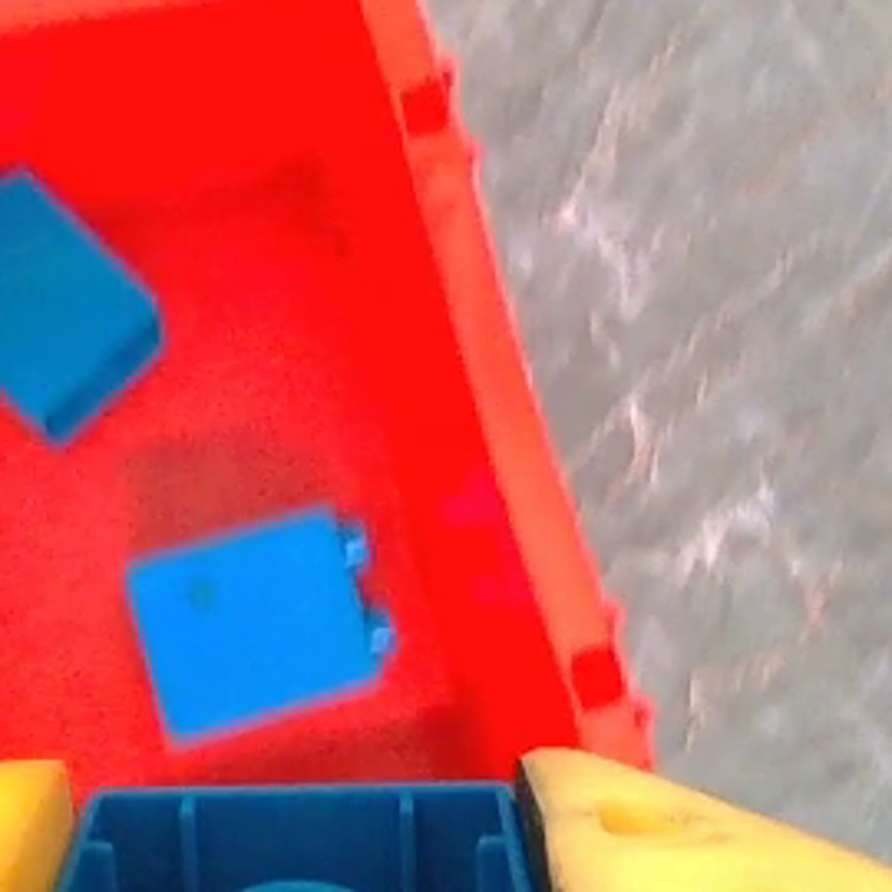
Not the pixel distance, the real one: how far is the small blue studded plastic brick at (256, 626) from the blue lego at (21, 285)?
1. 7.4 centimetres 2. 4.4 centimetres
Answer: 1
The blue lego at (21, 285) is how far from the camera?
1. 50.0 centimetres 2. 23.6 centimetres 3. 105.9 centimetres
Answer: 2
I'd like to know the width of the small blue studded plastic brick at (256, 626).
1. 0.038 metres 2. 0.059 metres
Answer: 1
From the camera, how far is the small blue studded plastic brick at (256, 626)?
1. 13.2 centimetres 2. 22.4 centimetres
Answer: 2
